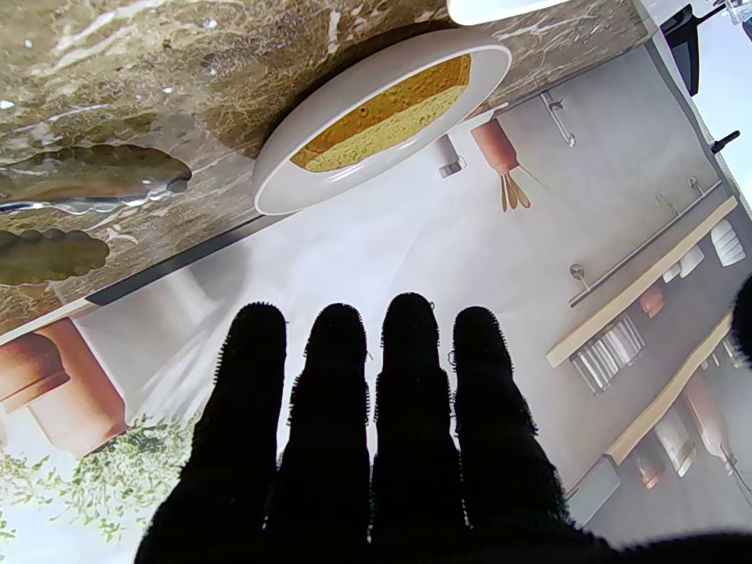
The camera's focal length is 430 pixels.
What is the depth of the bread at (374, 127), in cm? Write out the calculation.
Physical span ≈ 15.6 cm
Edge pixels: (307, 169), (469, 69)
Span in pixels = sqrt((469 - 307)^2 + (169 - 69)^2) = 190 px
Distance from the camera = focal length * physical span / span in pixels = 430 * 15.6 / 190 = 35.3 cm
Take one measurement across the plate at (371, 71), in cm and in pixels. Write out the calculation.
Physical span ≈ 19.9 cm
Edge pixels: (256, 185), (498, 40)
Span in pixels = sqrt((498 - 256)^2 + (185 - 40)^2) = 282 px
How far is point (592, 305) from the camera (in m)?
0.868
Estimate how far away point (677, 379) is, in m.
0.921
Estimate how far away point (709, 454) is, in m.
0.915
